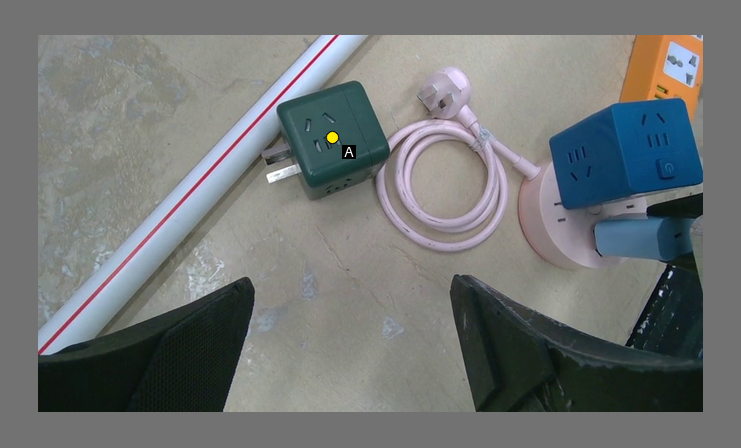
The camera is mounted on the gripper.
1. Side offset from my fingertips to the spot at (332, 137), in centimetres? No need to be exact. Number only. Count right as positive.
-2
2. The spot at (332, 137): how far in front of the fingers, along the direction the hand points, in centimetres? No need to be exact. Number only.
10
